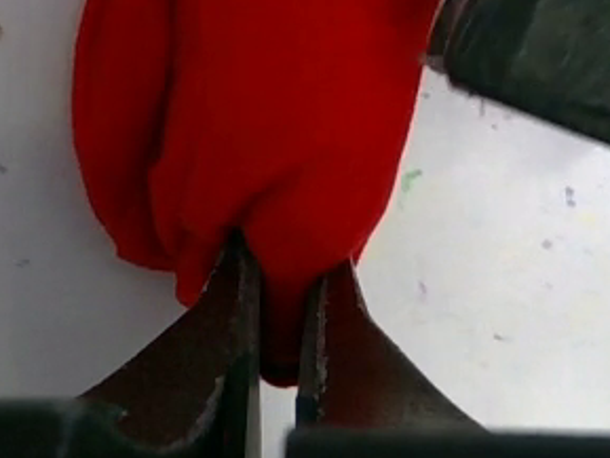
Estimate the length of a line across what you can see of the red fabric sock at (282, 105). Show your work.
Actual span: about 5.8 cm
Edges: (76, 51), (404, 137)
Apparent span = sqrt((404 - 76)^2 + (137 - 51)^2) = 339 px
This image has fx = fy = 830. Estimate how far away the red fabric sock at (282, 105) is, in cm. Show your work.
Distance = focal length * actual span / apparent span = 830 * 5.8 / 339 = 14.2 cm
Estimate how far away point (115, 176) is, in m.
0.144
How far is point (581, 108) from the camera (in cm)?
10.2
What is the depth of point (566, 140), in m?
0.239
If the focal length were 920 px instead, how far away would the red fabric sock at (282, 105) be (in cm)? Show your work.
Distance = focal length * actual span / apparent span = 920 * 5.8 / 339 = 15.7 cm
